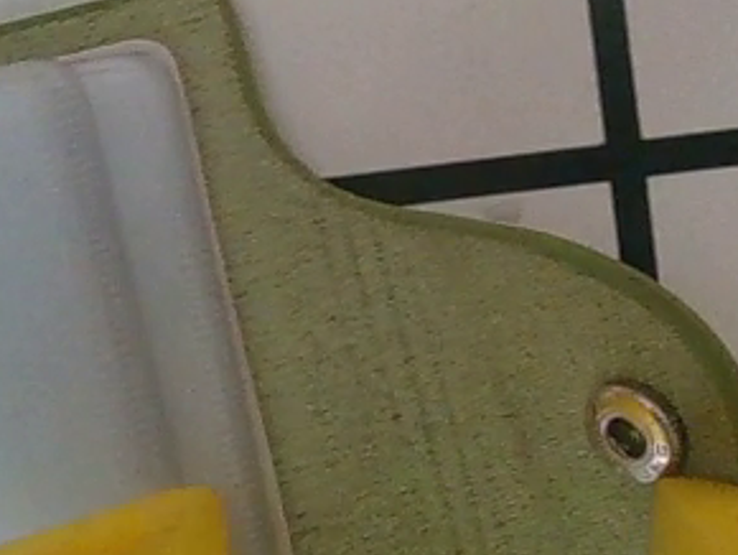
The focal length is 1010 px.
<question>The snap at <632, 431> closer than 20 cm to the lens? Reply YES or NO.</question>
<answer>YES</answer>
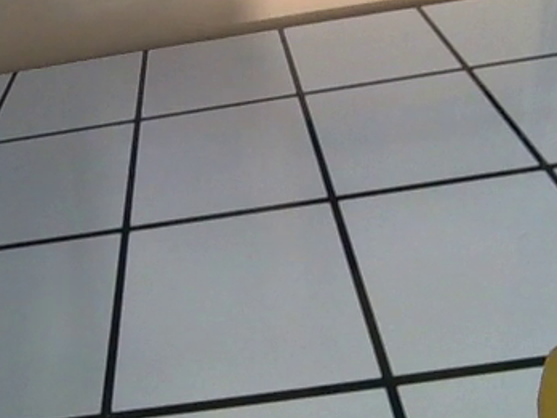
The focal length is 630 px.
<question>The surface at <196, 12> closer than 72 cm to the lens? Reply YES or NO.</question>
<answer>YES</answer>
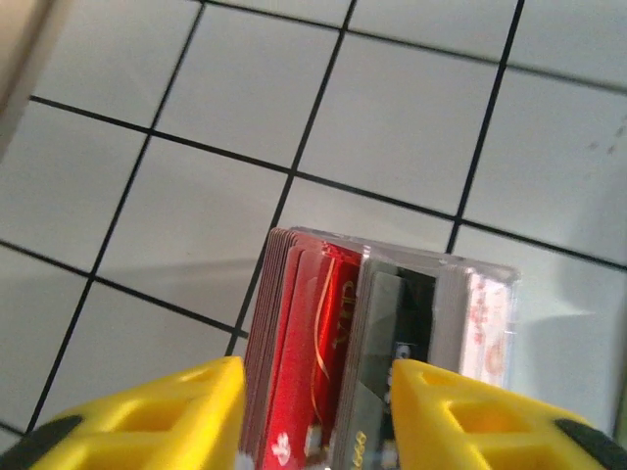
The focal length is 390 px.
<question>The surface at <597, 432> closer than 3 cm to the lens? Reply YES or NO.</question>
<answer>NO</answer>
